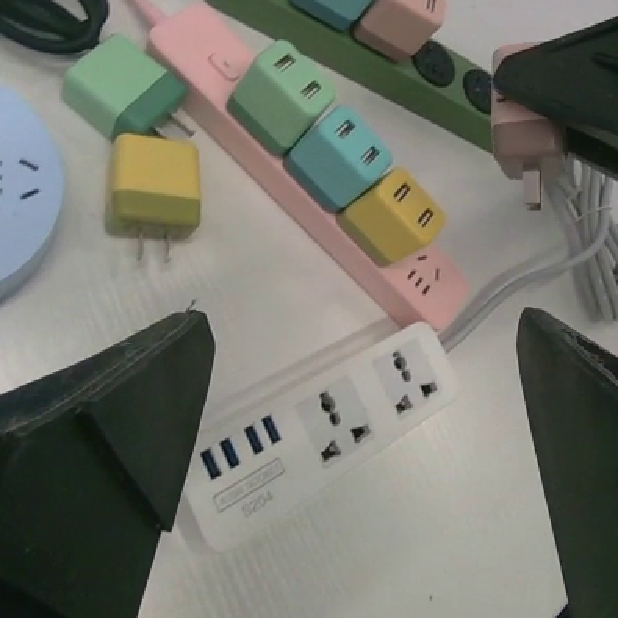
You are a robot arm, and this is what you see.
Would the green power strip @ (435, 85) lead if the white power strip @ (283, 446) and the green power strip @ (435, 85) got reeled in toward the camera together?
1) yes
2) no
2

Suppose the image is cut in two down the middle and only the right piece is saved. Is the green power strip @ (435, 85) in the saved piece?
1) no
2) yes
2

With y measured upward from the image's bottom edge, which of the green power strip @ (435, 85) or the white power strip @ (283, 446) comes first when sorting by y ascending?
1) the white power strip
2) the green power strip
1

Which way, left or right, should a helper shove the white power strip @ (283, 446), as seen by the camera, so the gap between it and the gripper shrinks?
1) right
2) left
1

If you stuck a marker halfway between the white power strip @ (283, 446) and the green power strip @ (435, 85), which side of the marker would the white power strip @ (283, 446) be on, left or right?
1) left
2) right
1

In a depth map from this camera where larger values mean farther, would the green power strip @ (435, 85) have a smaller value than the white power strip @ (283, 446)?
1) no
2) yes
1

